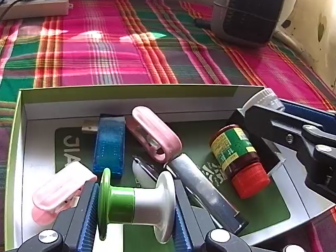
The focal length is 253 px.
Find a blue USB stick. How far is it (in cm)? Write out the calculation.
Location: (109, 145)
Edge pixels: (95, 145), (125, 148)
Span in the image = √((125 − 95)² + (148 − 145)²) = 30 px
Real span ≈ 2.2 cm
Depth = focal length × real span ÷ span in the image = 253 × 2.2 ÷ 30 = 18.6 cm
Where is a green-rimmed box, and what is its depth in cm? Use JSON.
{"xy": [132, 91], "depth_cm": 21.3}
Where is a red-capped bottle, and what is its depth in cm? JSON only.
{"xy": [239, 159], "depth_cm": 17.9}
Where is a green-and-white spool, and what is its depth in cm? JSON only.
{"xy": [136, 208], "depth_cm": 10.1}
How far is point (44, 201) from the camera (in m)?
0.14
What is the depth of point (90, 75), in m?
0.27
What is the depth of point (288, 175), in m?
0.21
